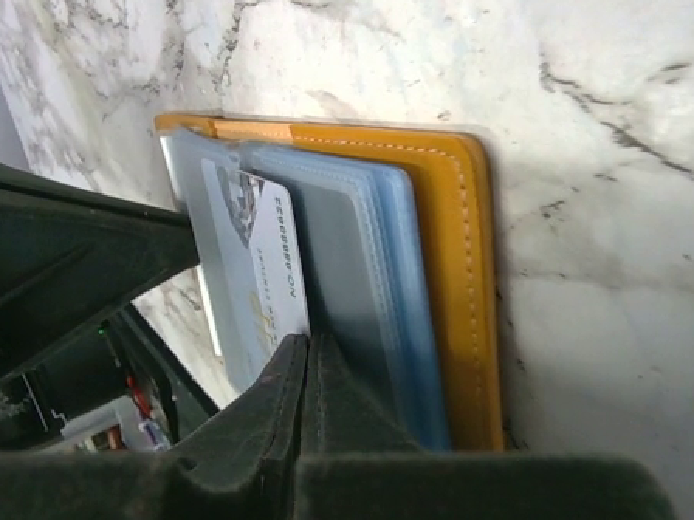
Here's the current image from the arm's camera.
Prompt: distance from camera to point x=143, y=226? Tell me briefly.
Response: Around 20 centimeters.

Prompt: Point x=78, y=175 — depth? Tell me briefly.
Response: It's roughly 41 centimeters from the lens.

Prompt: Do you think point x=65, y=322 or point x=679, y=123 is closer to the camera? Tell me briefly.
Response: Point x=679, y=123.

Prompt: In this picture, how far from the camera is point x=132, y=90? Tell me briefly.
Response: I'd estimate 24 centimeters.

Prompt: Need to know if point x=406, y=472 is further from the camera than point x=169, y=432.
Response: Nope

Prompt: Point x=679, y=123 is how far from point x=169, y=432? Tell me briefly.
Response: Looks like 43 centimeters.

Prompt: What is the direct line distance between point x=132, y=90 and point x=143, y=226? Tell me briefly.
Response: That's roughly 7 centimeters.

